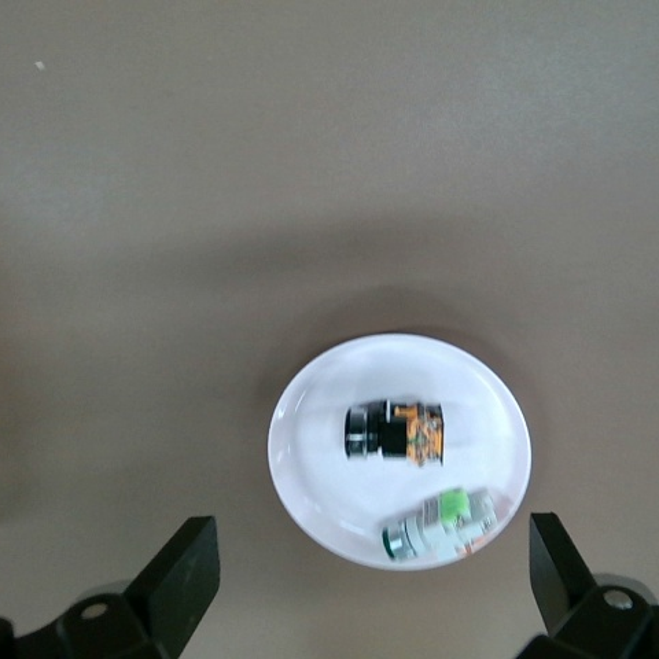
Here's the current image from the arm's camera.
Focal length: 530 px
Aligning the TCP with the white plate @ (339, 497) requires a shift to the left.
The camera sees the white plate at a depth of 0.397 metres.
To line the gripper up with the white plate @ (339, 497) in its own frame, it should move 0.038 metres left and 0.091 metres down.
